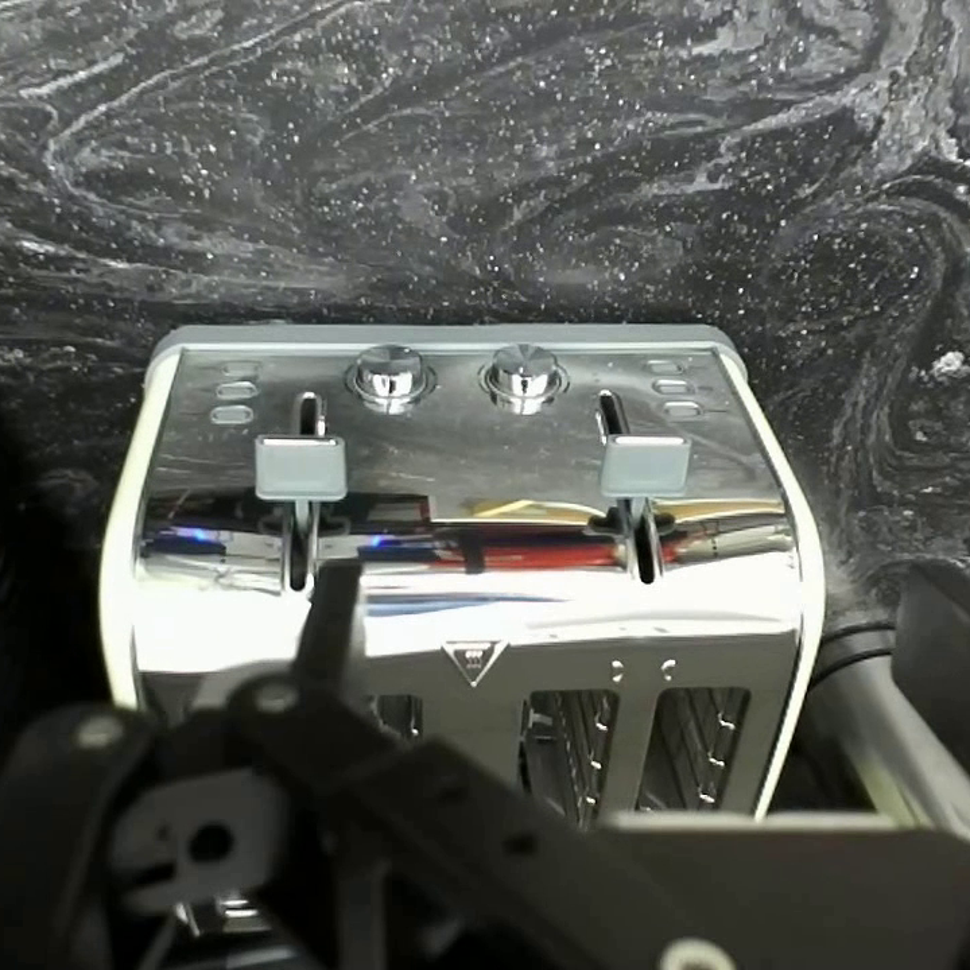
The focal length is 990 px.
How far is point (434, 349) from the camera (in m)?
0.426
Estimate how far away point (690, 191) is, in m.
0.427
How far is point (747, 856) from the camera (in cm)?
9.2
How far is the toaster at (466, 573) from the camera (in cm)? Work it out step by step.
Real size ≈ 25.0 cm
Edges: (101, 573), (823, 573)
Size in the image = 823 − 101 = 722 px
Distance from the camera = focal length × real size ÷ size in the image = 990 × 25.0 ÷ 722 = 34.3 cm
